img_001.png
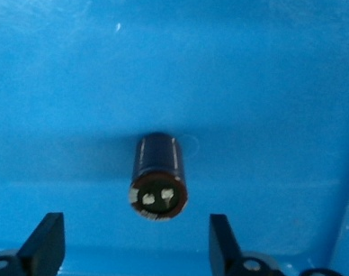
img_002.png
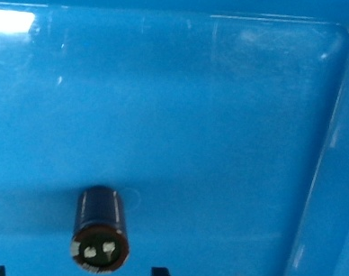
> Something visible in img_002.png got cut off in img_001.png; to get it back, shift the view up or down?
Up
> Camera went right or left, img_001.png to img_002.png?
Right
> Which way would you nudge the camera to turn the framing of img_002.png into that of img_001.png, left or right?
Left
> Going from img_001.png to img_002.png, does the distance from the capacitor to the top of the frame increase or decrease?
Increase
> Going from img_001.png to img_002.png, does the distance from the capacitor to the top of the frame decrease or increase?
Increase
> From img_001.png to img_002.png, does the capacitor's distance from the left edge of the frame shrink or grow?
Shrink
